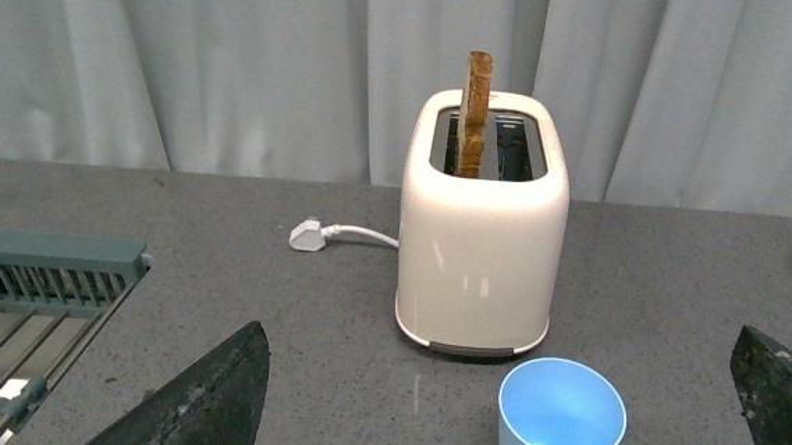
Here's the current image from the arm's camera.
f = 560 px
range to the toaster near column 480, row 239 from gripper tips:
0.31 metres
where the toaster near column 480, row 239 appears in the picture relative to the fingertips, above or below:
above
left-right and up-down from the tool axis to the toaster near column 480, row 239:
0.02 metres right and 0.14 metres down
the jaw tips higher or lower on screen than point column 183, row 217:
lower
